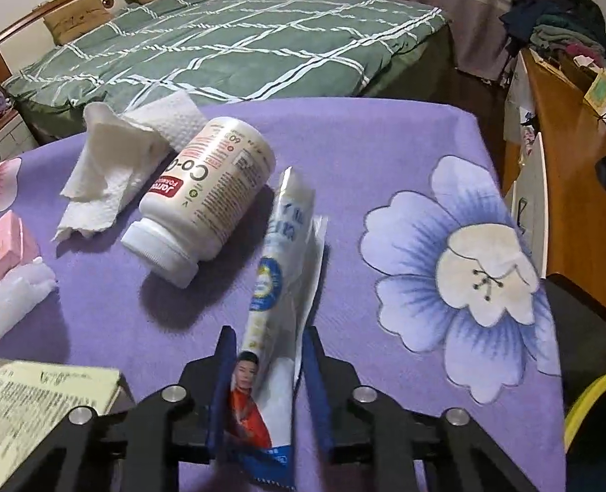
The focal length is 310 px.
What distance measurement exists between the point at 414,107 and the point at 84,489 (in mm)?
263

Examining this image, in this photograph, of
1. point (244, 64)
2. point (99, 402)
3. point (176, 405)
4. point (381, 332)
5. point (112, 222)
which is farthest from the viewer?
point (244, 64)

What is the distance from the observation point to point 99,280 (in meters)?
0.152

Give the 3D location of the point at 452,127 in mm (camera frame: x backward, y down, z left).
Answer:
(-194, -86, -110)

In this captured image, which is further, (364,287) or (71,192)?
(71,192)

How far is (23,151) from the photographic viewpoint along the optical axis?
3.957 ft

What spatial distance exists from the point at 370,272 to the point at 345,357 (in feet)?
0.149

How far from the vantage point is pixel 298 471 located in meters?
0.101

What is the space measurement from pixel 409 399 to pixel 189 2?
245.7cm

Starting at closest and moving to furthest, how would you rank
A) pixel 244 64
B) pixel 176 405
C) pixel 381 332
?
1. pixel 176 405
2. pixel 381 332
3. pixel 244 64

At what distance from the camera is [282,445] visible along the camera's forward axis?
0.097 m

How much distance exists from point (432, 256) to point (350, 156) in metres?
0.080

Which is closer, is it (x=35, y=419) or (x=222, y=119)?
(x=35, y=419)

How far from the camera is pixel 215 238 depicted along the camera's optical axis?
0.461 feet

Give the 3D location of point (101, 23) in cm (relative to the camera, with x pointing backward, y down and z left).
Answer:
(-128.7, -150.1, 124.6)

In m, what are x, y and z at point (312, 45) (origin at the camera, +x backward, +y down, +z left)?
(-0.758, -0.581, -0.044)

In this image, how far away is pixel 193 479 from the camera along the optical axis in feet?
0.318

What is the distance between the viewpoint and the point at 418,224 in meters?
0.165

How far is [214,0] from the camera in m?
1.593

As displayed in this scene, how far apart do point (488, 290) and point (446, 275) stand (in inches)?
1.01

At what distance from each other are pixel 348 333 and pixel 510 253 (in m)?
0.105

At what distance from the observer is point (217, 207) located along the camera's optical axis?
13.7cm

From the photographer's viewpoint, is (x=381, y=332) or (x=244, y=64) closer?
(x=381, y=332)
